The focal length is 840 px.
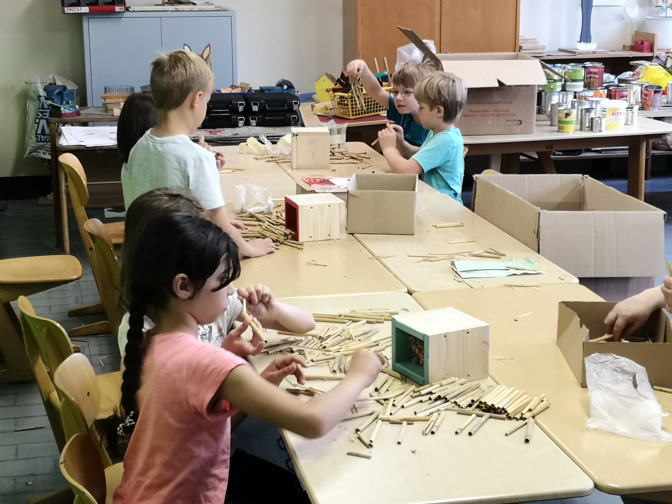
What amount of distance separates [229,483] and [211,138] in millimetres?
3130

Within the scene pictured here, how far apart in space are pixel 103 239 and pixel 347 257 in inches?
33.8

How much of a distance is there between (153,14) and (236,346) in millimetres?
4972

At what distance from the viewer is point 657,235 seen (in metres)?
2.67

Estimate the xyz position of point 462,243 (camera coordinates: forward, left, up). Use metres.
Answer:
(2.86, -0.43, 0.03)

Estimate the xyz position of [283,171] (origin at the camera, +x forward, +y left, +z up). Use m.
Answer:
(3.95, 0.25, 0.38)

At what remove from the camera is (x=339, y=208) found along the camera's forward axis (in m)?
2.90

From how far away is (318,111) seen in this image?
5250 mm

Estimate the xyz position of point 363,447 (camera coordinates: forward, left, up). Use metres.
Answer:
(1.57, -0.05, -0.36)

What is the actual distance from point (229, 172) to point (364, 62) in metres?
1.39

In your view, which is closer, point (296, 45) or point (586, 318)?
point (586, 318)

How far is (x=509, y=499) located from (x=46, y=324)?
1118mm

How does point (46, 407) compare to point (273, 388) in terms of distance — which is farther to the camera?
point (46, 407)

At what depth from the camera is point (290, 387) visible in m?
1.79

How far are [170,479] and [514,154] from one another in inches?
175

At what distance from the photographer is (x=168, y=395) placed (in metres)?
1.52

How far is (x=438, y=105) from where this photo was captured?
11.8 ft

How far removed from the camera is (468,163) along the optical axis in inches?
272

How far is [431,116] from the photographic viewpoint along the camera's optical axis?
363cm

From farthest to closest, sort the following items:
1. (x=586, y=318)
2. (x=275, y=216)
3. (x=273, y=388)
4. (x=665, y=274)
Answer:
(x=665, y=274), (x=275, y=216), (x=586, y=318), (x=273, y=388)

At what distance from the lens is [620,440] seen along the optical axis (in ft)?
5.20

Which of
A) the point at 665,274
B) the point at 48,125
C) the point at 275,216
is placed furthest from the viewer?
the point at 48,125

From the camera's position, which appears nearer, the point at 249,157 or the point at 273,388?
the point at 273,388
